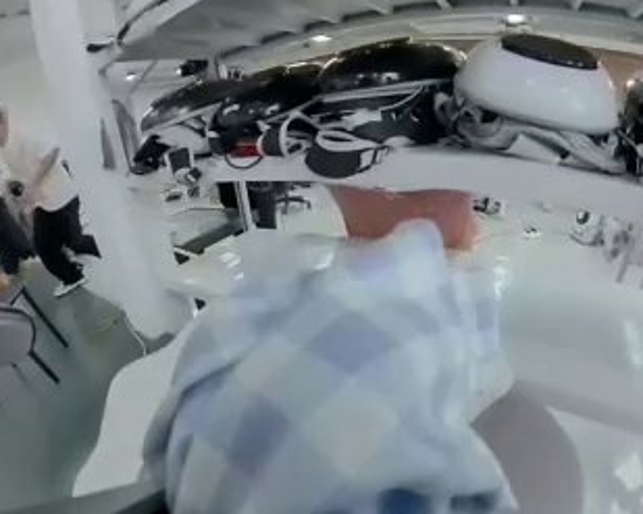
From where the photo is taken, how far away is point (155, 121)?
0.879 m

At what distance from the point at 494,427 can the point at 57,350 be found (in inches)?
74.00

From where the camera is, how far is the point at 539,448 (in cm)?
36.0

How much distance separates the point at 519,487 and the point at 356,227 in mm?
1149

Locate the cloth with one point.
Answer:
(319,421)

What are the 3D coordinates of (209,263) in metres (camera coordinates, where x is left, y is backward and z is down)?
(0.457, -1.242, 0.016)

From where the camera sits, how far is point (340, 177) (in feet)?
1.717

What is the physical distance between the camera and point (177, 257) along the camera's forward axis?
134.7 cm

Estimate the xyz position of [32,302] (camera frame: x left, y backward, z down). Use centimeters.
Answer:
(137.2, -113.3, 15.2)

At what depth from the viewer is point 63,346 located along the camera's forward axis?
1.298 meters

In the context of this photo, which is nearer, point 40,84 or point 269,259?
point 269,259

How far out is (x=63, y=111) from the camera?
3.006 ft

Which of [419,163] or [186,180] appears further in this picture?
[186,180]

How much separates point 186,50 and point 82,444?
148.3cm

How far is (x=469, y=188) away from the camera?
481 mm

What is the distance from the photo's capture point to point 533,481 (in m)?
0.334

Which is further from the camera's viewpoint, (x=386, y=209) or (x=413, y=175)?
(x=386, y=209)

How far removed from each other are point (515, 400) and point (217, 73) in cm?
158.5
